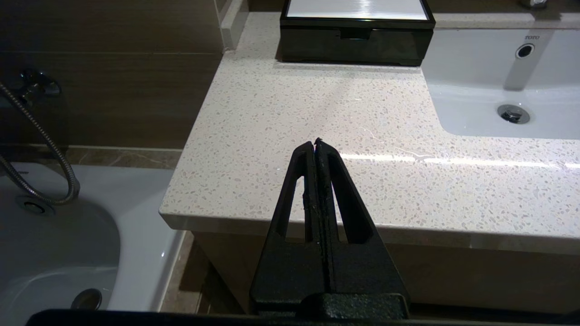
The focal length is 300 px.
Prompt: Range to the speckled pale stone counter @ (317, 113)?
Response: 39.0 centimeters.

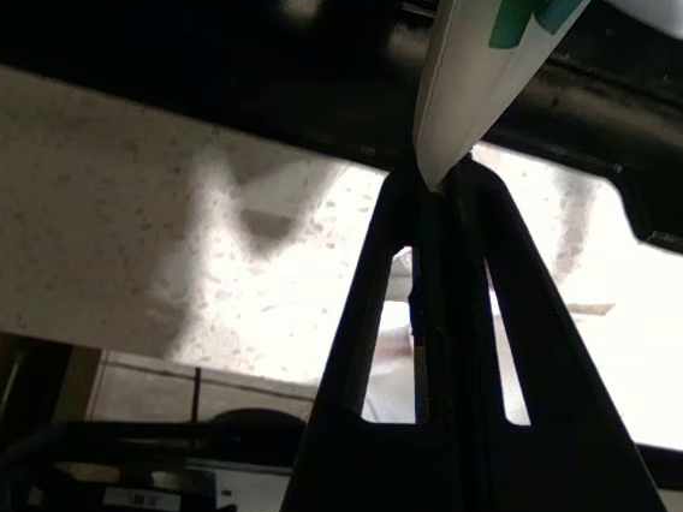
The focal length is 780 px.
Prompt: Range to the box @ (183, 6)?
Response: 13.3 centimeters.

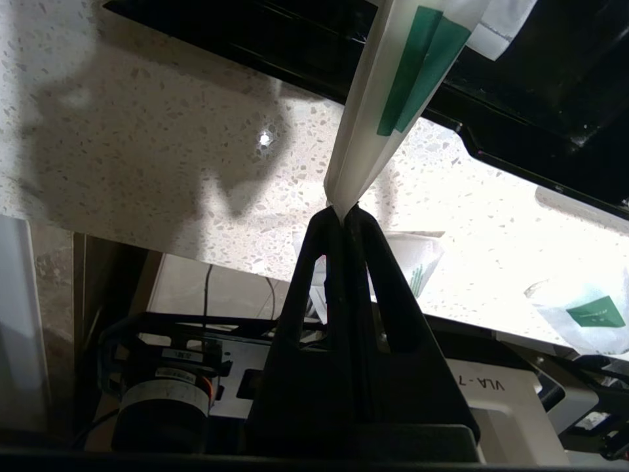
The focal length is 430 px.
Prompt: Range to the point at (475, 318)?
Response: 35.4 centimeters.

